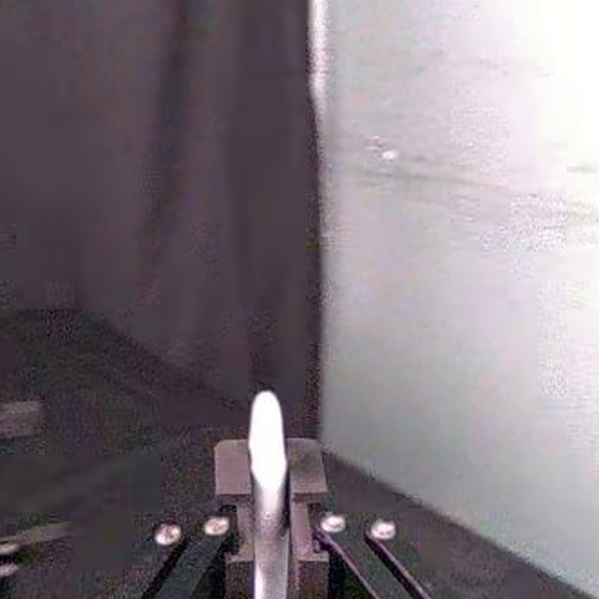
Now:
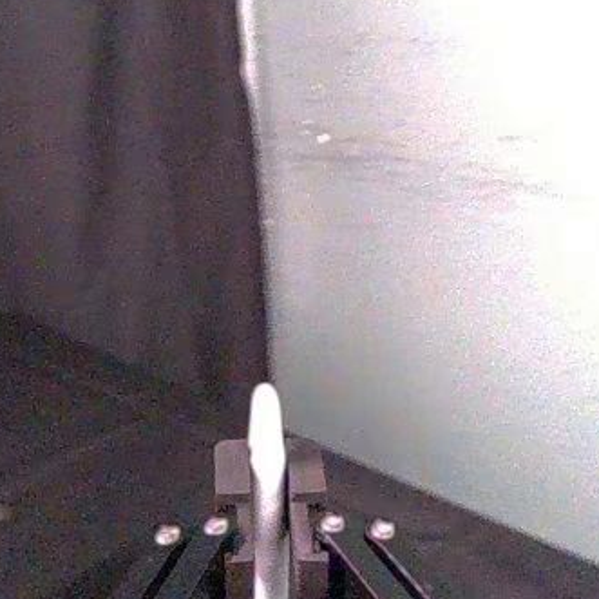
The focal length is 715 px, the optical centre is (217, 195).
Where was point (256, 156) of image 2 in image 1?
[319, 168]
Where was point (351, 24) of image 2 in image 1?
[426, 41]
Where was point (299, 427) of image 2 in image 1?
[345, 442]
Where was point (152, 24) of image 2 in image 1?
[224, 31]
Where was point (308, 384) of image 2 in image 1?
[359, 406]
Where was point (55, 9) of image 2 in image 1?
[129, 13]
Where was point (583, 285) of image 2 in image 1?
out of view
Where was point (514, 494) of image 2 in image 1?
[564, 533]
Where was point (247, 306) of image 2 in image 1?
[300, 317]
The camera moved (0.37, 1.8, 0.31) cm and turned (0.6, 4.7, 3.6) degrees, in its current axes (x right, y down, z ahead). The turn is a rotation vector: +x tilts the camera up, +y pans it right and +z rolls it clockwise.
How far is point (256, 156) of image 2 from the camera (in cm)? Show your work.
Match in image 1: (319, 168)
Lens distortion: small
With the camera's turn undone = (319, 168) rotated by (-0.6, -4.7, -3.6) degrees = (258, 171)
Disparity in y = 171 - 156 = 15 px
Pixels from centre = 171 - 195 = -24 px
Depth = (focal length · move down - pixels from centre · move ahead) / disparity = (715 · 1.8 - (-24) · 0.31) / 15 = (1287 - (-7.44)) / 15 = 1294.44 / 15 = 86.3 cm
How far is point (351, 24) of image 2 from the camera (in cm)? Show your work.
Match in image 1: (426, 41)
Lens distortion: small
With the camera's turn undone = (426, 41) rotated by (-0.6, -4.7, -3.6) degrees = (354, 41)
Disparity in y = 41 - 24 = 17 px
Pixels from centre = 41 - 195 = -154 px
Depth = (focal length · move down - pixels from centre · move ahead) / disparity = (715 · 1.8 - (-154) · 0.31) / 17 = (1287 - (-47.74)) / 17 = 1334.74 / 17 = 78.5 cm
